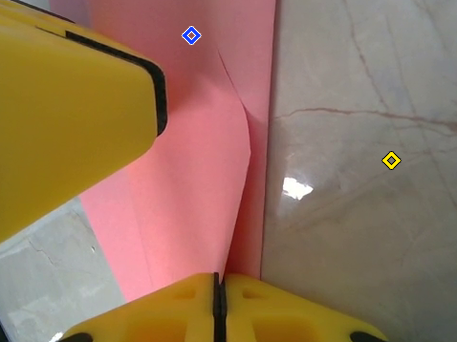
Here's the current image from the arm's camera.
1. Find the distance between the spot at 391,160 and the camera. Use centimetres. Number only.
6
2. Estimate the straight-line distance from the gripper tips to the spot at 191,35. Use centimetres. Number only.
6
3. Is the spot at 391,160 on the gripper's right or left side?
right
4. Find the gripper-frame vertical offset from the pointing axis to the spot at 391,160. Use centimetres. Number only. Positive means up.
+5
